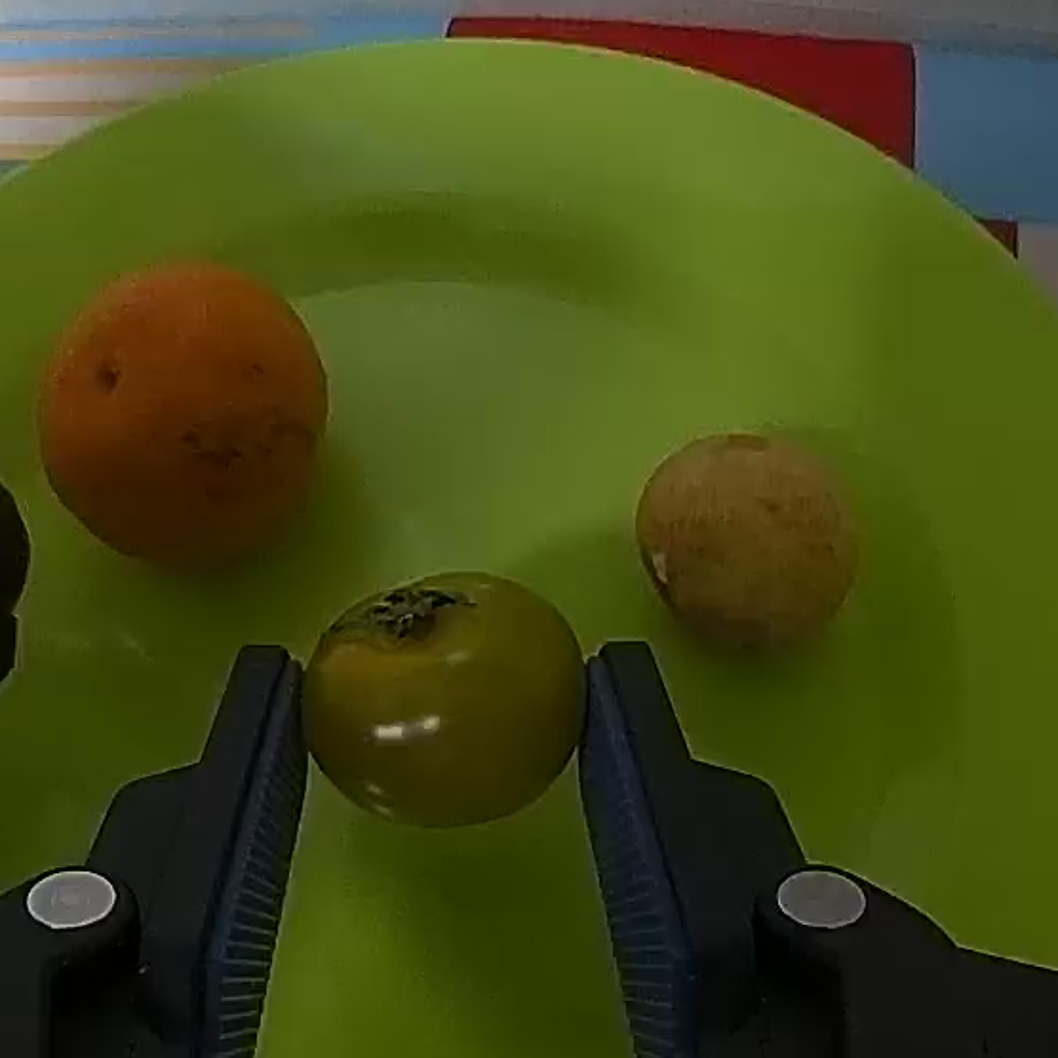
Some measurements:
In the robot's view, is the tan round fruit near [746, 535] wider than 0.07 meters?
Nope.

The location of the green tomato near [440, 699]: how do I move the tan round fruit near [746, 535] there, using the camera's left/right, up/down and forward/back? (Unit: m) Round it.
0.04 left, 0.01 down, 0.03 back

